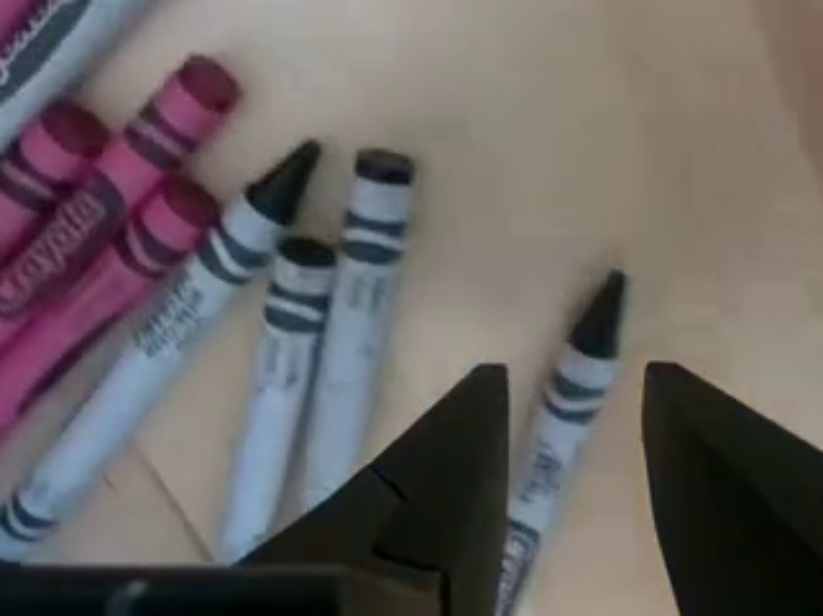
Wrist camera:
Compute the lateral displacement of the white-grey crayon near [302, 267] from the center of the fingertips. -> 3.9 cm to the left
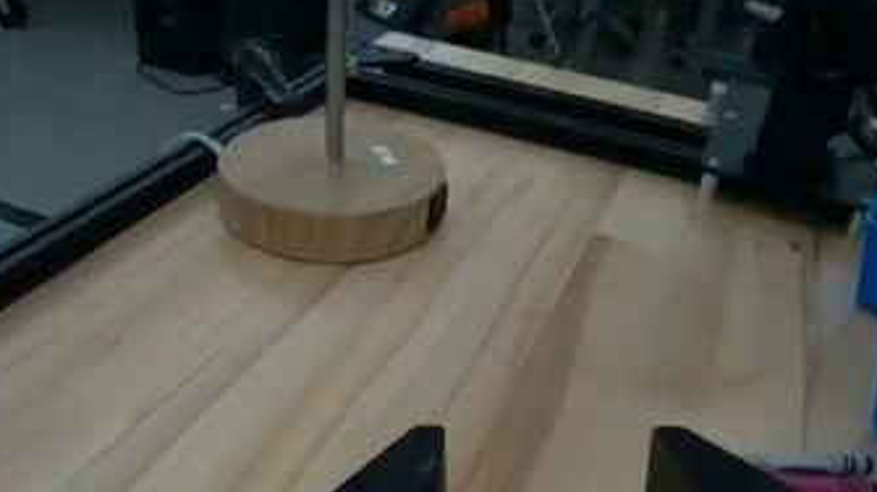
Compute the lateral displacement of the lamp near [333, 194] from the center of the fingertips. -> 9.5 cm to the left
